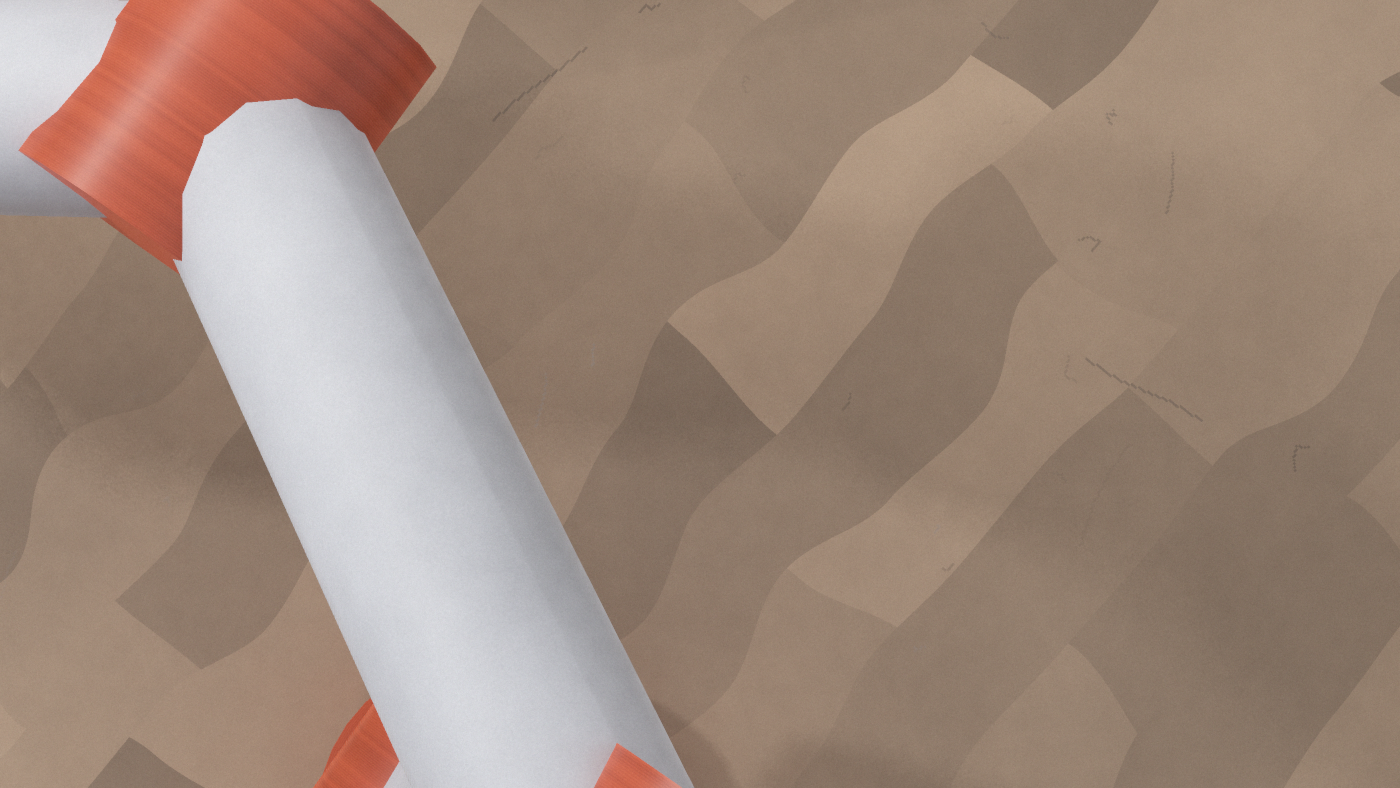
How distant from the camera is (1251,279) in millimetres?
1091

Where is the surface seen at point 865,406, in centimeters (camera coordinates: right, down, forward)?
(5.2, 0.4, 108.6)

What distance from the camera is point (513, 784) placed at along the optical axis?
753 millimetres

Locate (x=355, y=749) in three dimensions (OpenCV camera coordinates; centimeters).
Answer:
(-9.4, 9.7, 94.6)

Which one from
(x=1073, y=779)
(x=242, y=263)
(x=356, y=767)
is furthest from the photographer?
(x=1073, y=779)

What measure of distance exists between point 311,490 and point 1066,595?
340 millimetres

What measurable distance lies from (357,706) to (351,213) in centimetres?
27.3

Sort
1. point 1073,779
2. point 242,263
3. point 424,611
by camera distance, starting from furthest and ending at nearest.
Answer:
point 1073,779 → point 242,263 → point 424,611

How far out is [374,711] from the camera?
0.953 m

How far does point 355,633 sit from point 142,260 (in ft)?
1.080

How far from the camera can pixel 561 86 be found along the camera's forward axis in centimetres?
110.1

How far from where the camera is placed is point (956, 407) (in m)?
1.086

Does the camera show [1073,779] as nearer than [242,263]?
No

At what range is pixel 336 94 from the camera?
86.9 centimetres

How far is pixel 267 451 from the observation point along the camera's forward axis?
82.7 cm

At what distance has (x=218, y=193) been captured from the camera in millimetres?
849

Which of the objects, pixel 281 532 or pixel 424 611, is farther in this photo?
pixel 281 532

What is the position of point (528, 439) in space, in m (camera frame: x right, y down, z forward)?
(-0.054, 0.014, 1.086)

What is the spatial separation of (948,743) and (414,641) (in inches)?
12.99

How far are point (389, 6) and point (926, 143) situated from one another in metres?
0.177

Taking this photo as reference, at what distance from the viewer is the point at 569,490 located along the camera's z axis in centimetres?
108.4

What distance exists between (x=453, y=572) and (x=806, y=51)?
0.364m
